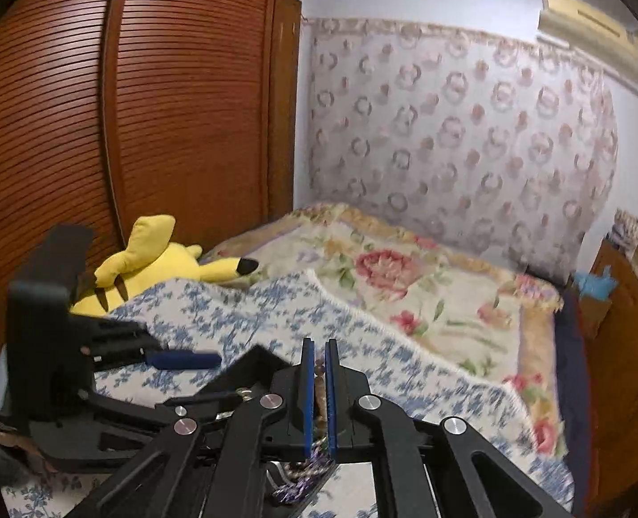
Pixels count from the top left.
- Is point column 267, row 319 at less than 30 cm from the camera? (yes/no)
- No.
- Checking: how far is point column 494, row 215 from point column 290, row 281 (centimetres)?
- Around 154.7 cm.
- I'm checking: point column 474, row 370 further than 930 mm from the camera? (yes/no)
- No.
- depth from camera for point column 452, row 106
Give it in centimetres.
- Around 143.9 cm.
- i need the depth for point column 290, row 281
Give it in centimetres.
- Around 78.9 cm.
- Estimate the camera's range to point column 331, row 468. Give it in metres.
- Around 0.154 m.
